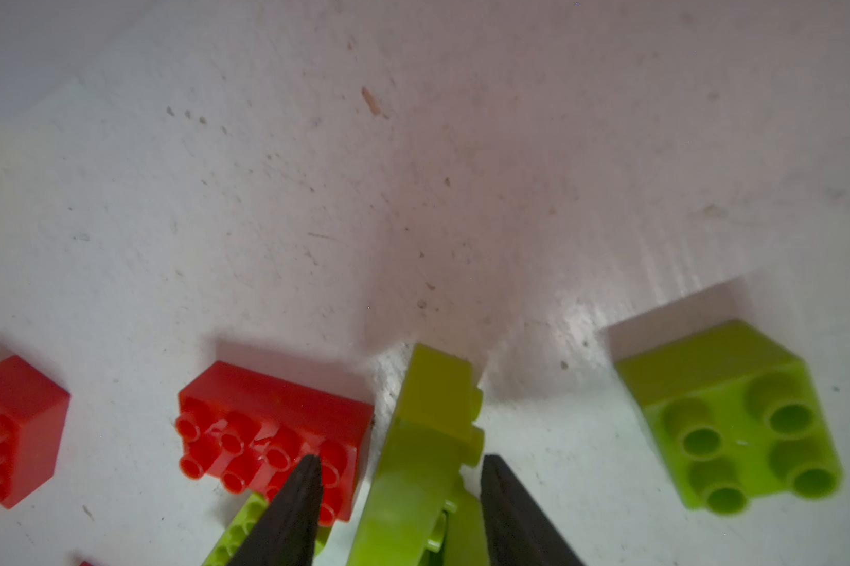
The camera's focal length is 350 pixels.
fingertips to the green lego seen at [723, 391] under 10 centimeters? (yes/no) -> yes
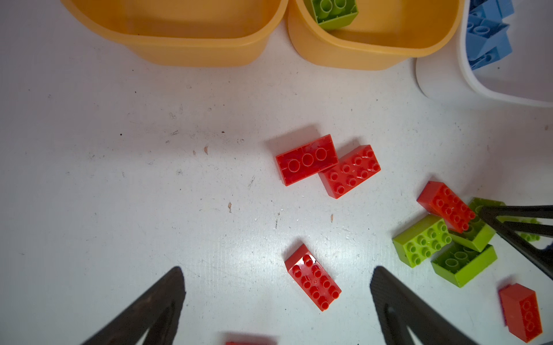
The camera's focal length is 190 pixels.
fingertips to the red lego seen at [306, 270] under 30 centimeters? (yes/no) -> yes
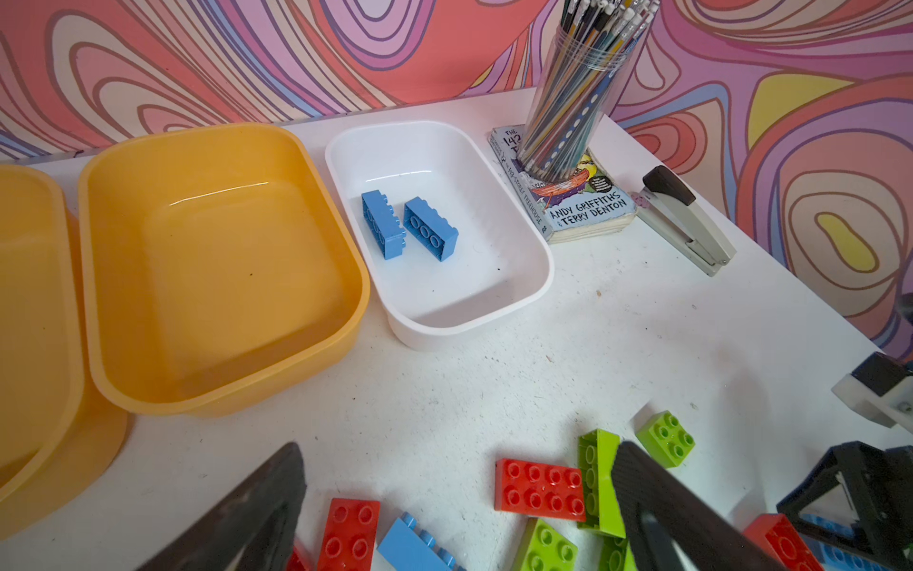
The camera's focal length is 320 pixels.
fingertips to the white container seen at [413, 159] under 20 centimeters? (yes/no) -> no
